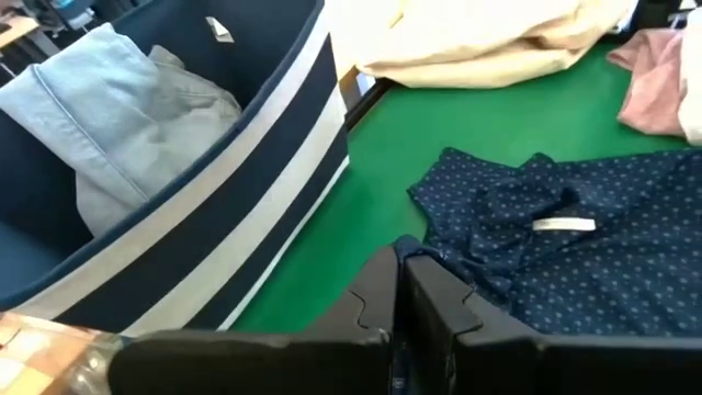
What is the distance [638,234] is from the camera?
0.387m

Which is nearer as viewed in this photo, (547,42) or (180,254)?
(180,254)

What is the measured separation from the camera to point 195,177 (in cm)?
27.3

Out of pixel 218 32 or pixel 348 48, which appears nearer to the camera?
pixel 218 32

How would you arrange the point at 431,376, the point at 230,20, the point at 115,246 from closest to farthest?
the point at 431,376 → the point at 115,246 → the point at 230,20

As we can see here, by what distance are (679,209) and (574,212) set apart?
0.105 metres

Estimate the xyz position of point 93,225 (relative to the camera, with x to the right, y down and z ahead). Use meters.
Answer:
(-0.294, 0.028, 0.398)

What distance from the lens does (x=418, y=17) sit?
0.697 metres

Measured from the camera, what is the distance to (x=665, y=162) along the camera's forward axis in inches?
16.39

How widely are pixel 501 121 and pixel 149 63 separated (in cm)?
51.3

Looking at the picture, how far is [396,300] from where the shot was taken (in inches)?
3.20

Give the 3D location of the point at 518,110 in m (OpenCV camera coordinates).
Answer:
(0.262, -0.145, 0.565)

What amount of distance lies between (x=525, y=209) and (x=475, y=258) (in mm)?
90

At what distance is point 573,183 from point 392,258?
434mm

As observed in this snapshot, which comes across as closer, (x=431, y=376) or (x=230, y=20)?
(x=431, y=376)

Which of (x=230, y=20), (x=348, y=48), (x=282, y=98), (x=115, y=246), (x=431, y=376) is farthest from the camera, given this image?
(x=348, y=48)

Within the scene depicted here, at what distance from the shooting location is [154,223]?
259 millimetres

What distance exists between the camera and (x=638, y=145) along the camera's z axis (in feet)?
1.528

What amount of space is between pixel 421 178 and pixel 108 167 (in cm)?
39.5

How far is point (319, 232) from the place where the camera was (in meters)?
0.520

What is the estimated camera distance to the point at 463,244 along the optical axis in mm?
438

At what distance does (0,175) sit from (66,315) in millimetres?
242

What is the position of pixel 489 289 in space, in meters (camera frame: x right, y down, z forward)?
(0.151, 0.098, 0.393)
